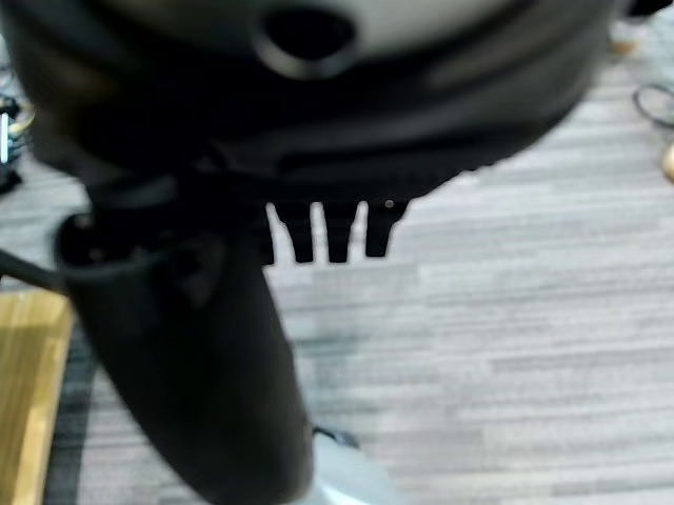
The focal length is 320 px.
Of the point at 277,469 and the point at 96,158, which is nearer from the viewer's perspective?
the point at 96,158

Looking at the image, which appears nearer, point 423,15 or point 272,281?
point 423,15

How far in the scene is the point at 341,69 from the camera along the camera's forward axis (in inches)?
1.67

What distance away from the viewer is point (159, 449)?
0.066 m

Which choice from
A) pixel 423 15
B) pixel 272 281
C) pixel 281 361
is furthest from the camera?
pixel 272 281

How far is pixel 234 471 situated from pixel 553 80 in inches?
3.56

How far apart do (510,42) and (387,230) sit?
75 millimetres

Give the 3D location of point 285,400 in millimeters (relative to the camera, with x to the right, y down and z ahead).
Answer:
(-11, 29, 66)

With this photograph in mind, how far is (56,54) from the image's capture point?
0.038 m

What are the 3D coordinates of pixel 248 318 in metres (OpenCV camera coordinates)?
(-0.016, 0.010, 0.057)

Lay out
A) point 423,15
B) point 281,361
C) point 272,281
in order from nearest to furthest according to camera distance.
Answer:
point 423,15 < point 281,361 < point 272,281

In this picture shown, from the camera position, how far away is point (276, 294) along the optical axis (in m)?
0.572

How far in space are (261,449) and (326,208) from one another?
0.219 ft

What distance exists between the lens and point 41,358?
443mm

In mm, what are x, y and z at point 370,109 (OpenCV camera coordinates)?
(5, -22, 45)

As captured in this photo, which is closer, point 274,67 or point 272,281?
point 274,67

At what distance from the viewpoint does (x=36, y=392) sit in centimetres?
42.3

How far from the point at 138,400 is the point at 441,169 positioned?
2.66 inches

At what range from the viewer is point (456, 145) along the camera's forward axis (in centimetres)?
5.1

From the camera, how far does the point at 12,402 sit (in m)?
0.421

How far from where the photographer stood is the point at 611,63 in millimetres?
682
